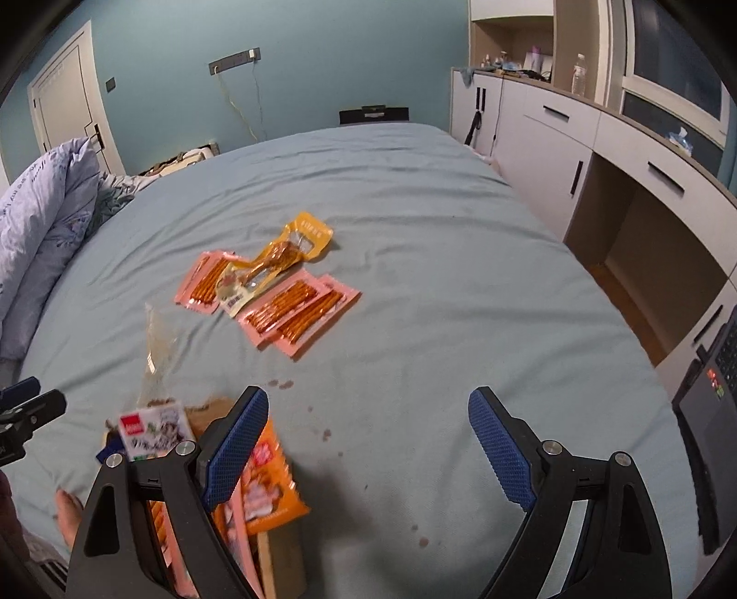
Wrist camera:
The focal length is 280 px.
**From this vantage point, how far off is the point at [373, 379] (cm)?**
Somewhere near 29.5 cm.

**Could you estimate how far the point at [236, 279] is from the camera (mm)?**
The point at [236, 279] sits about 394 mm away.

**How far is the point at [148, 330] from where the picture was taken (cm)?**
The depth is 35.5 cm.

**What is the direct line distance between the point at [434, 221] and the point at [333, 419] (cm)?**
About 35.8 cm.

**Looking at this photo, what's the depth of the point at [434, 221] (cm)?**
Roughly 46.2 cm from the viewpoint.

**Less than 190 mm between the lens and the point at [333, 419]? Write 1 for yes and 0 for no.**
0

